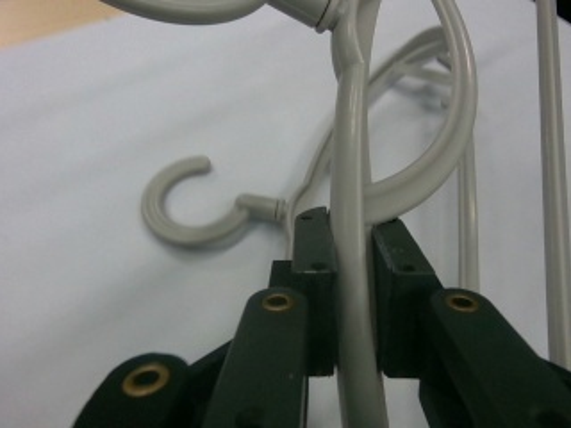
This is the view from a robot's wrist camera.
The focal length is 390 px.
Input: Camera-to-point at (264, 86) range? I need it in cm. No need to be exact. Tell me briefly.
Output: I'd estimate 29 cm.
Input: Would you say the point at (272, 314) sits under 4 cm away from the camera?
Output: no
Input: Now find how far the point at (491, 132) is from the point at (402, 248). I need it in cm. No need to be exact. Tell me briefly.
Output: Approximately 26 cm.
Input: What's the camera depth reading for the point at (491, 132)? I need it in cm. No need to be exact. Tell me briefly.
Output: 29 cm or so.
